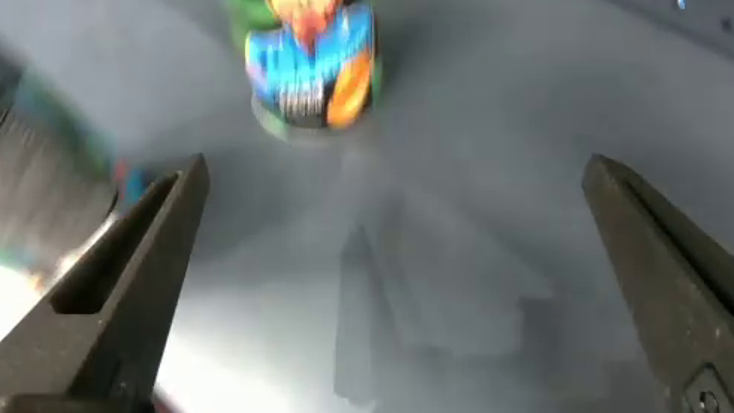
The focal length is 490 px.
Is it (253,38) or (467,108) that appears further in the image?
(467,108)

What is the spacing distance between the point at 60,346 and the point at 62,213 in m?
0.107

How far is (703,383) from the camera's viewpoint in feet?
0.266

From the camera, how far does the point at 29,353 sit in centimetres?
6.9

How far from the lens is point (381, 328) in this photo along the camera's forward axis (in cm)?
20.0

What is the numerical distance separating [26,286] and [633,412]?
9.75 inches

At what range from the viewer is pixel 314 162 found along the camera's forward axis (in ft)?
0.757

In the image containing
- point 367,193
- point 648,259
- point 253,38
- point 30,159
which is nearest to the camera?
point 648,259

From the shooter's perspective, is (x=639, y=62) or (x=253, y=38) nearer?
(x=253, y=38)

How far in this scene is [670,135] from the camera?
23.4 centimetres

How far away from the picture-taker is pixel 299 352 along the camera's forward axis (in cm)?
19.5

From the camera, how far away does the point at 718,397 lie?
7.7 cm

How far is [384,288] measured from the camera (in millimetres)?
207

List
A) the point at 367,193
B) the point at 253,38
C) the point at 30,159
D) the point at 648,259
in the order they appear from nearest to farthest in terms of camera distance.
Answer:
the point at 648,259
the point at 30,159
the point at 253,38
the point at 367,193

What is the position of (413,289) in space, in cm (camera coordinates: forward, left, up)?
(20.7, -1.9, -3.5)

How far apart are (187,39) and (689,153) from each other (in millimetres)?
260

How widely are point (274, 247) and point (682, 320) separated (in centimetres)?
15.8

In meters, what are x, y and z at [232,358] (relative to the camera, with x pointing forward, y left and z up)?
(0.195, 0.054, -0.060)

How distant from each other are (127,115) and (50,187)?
0.099 m

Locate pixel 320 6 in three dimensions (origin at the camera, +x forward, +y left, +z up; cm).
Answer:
(16.9, 1.6, 7.1)

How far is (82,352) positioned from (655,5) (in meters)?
0.293

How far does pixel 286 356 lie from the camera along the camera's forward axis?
19.5cm
